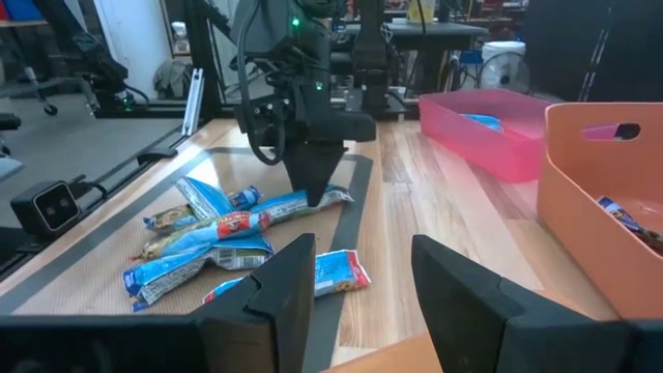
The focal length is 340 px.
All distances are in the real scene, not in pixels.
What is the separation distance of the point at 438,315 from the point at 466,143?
1.649 feet

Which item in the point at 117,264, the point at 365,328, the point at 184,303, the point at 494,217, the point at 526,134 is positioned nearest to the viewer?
the point at 365,328

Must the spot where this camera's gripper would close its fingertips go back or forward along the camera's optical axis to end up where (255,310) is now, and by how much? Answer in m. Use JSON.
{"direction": "back", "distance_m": 0.049}

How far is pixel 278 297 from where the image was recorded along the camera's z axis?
0.212 feet

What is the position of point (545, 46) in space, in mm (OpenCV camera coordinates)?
(2360, -1567, 3682)

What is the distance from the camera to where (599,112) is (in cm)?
37.4

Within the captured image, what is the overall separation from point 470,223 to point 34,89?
5.469m

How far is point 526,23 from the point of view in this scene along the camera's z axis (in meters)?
3.823

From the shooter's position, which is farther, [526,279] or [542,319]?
[526,279]

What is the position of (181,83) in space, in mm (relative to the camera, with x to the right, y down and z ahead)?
(-2122, -1472, 4718)

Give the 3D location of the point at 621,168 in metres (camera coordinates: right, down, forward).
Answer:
(0.340, -0.023, 0.392)

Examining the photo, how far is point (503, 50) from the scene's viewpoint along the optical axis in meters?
3.763

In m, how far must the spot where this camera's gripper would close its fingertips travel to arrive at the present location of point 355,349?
0.165

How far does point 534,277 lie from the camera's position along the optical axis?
0.994ft

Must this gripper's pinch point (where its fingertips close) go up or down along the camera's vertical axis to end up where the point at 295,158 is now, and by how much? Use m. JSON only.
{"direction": "up", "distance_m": 0.051}

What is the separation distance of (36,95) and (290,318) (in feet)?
18.281

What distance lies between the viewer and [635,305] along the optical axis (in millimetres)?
245

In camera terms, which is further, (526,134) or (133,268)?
(526,134)

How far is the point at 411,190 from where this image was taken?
1.514ft

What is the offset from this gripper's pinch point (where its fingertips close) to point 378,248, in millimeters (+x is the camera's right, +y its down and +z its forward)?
(37, 43, 235)

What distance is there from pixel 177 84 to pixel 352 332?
17.080 ft

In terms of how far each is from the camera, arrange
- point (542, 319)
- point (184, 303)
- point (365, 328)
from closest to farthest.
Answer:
point (542, 319), point (365, 328), point (184, 303)

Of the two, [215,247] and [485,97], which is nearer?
[215,247]

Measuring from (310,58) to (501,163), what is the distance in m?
0.308

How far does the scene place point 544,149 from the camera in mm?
352

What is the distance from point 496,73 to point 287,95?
4214 millimetres

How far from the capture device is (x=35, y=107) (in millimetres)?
3803
